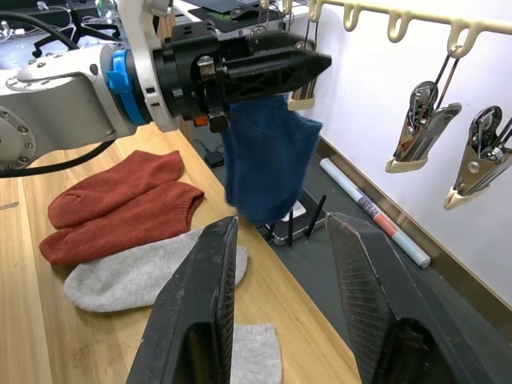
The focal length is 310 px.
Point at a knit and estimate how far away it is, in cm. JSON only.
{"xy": [102, 192], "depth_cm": 41.6}
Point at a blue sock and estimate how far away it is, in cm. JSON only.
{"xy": [269, 140], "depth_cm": 29.4}
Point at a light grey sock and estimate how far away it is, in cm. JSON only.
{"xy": [123, 280], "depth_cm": 32.5}
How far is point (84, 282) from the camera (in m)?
0.321
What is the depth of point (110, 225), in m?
0.371
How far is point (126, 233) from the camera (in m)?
0.364
